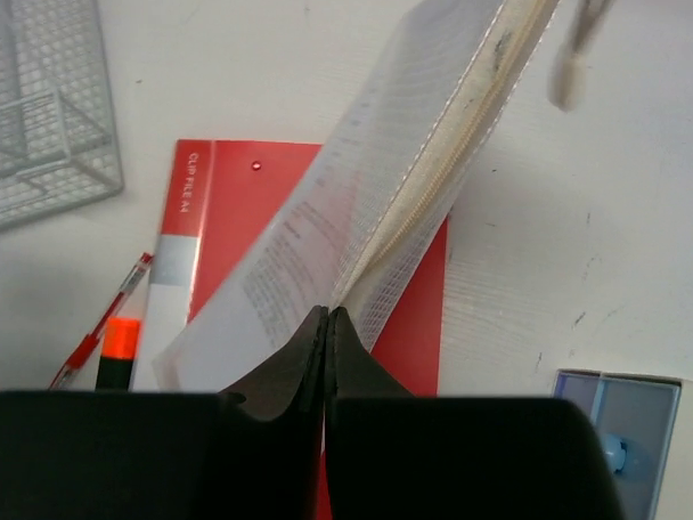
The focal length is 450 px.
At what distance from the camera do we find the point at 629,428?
0.667 feet

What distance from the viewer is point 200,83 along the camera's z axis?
418 millimetres

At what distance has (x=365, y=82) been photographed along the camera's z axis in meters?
0.39

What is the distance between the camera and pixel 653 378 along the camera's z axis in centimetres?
19.3

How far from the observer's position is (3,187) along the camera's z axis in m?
0.43

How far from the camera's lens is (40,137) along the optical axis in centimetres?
43.1

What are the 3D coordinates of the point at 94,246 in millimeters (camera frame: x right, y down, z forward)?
(-227, -12, 401)

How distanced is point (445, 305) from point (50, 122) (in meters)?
0.41

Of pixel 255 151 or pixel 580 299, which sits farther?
pixel 255 151

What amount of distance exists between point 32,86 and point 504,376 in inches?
20.34

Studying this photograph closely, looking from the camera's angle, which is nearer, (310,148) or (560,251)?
(560,251)

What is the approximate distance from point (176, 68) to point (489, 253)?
0.34 metres

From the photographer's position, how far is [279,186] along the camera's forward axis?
37.2 centimetres

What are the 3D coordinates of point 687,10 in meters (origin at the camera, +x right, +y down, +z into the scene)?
(0.281, -0.205, 0.366)

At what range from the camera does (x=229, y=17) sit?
0.43 m

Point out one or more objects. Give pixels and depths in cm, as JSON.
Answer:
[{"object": "red clip file", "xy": [229, 193], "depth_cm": 37.4}, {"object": "zip pouch", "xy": [417, 180], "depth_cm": 17.4}]

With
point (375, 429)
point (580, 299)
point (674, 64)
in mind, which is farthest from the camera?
point (674, 64)

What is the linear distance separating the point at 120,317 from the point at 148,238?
7.2cm
